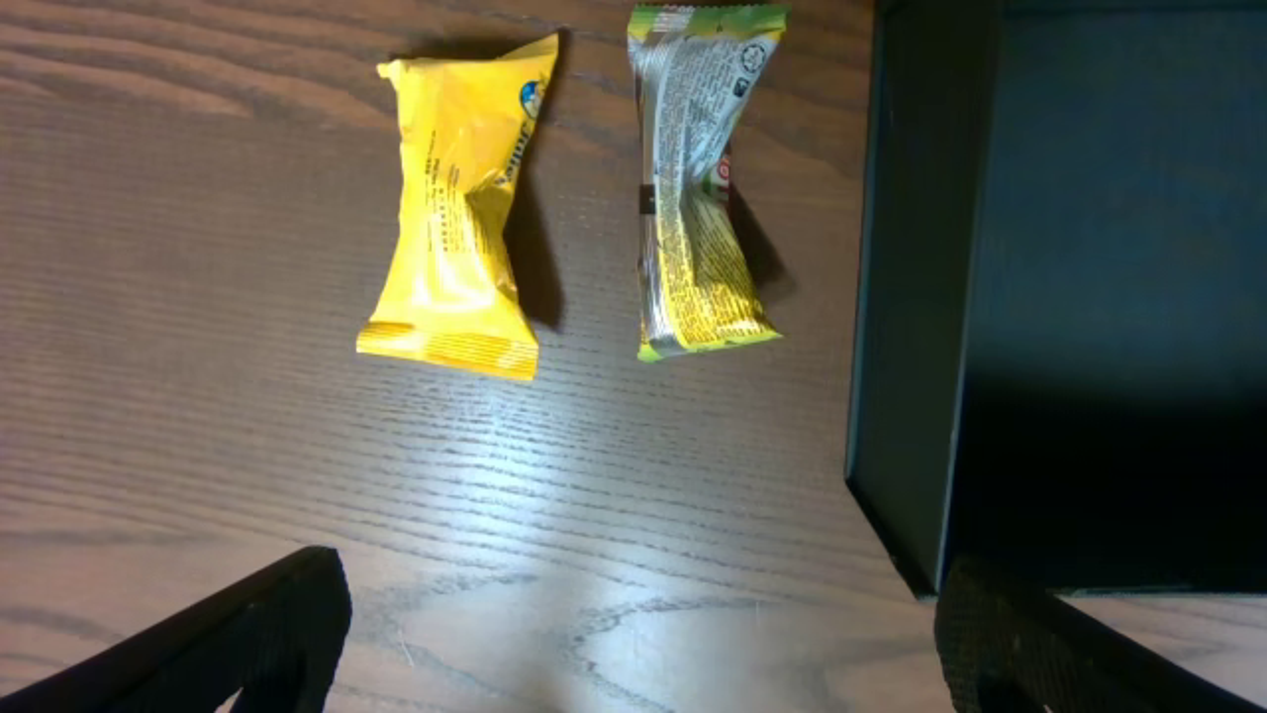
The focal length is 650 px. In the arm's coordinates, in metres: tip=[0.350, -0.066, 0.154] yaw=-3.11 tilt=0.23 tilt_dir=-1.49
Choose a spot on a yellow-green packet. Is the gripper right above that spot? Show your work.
Yellow-green packet: pixel (701, 48)
Where the gripper would land: (641, 356)
Offset right in the picture ≈ 0.017 m
Offset up in the picture ≈ 0.104 m
Picture right, in the arm's axes = (cos(yaw), sin(yaw)) = (cos(-3.11), sin(-3.11)) = (-1.000, -0.032)
Picture up, in the arm's axes = (-sin(yaw), cos(yaw)) = (0.032, -1.000)
Move = offset right × picture right + offset up × picture up = 0.017 × (-1.000, -0.032) + 0.104 × (0.032, -1.000) = (-0.014, -0.105) m
Target = tip + move = (0.350, -0.066) + (-0.014, -0.105) = (0.336, -0.171) m
Distance to move = √((-0.014)² + (-0.105)²) = 0.106 m
Lined up (within 0.02 m)? 0.106 ≥ 0.02, so no
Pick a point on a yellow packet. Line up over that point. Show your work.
Yellow packet: pixel (446, 319)
Where the gripper would land: (641, 356)
Offset right in the picture ≈ -0.068 m
Offset up in the picture ≈ 0.016 m
Picture right, in the arm's axes = (cos(yaw), sin(yaw)) = (cos(-3.11), sin(-3.11)) = (-1.000, -0.032)
Picture up, in the arm's axes = (-sin(yaw), cos(yaw)) = (0.032, -1.000)
Move = offset right × picture right + offset up × picture up = -0.068 × (-1.000, -0.032) + 0.016 × (0.032, -1.000) = (0.069, -0.014) m
Target = tip + move = (0.350, -0.066) + (0.069, -0.014) = (0.419, -0.080) m
Distance to move = √(0.069² + (-0.014)²) = 0.070 m
Lined up before the move (within 0.02 m)? 0.070 ≥ 0.02, so no
